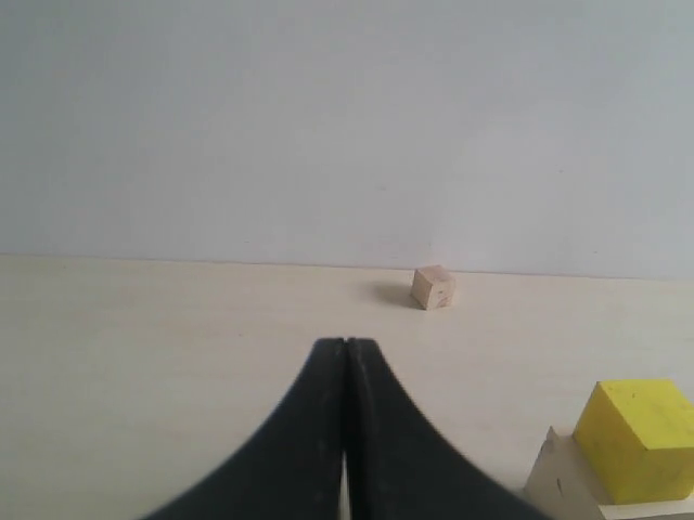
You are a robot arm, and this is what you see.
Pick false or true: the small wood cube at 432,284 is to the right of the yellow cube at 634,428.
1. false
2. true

1

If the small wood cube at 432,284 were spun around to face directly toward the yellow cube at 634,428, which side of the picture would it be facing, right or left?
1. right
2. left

1

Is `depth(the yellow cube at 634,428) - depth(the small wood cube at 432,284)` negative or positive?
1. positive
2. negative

2

